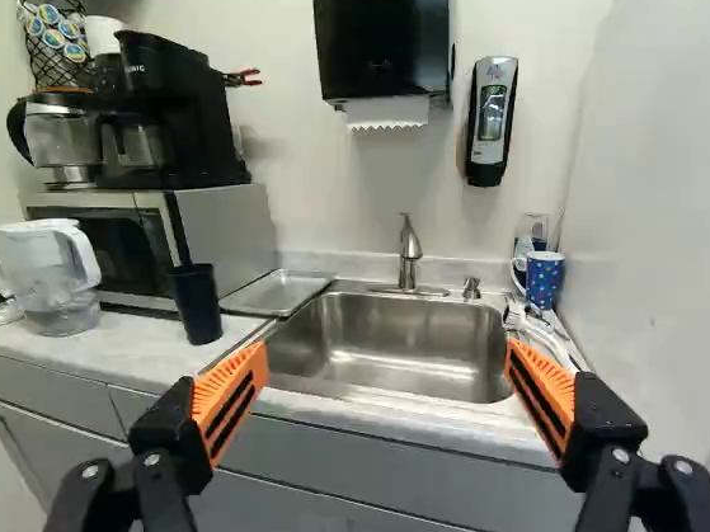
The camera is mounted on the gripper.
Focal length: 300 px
distance from camera to the counter located at (125,354) (centimetres)? Answer in JSON.
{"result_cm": 68.4}
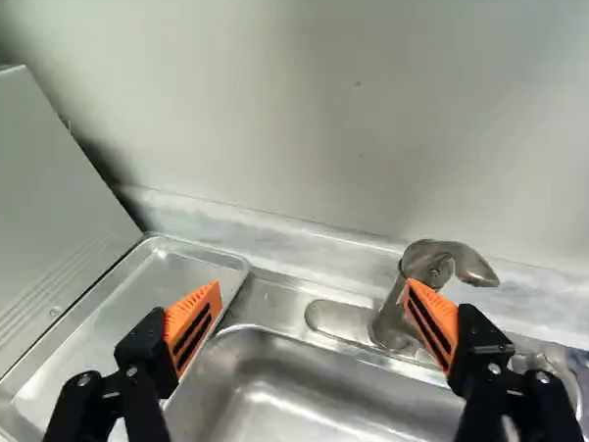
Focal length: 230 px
distance from camera to the shallow metal tray located at (135,295) (centimetres)? Answer in JSON.
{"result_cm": 42.1}
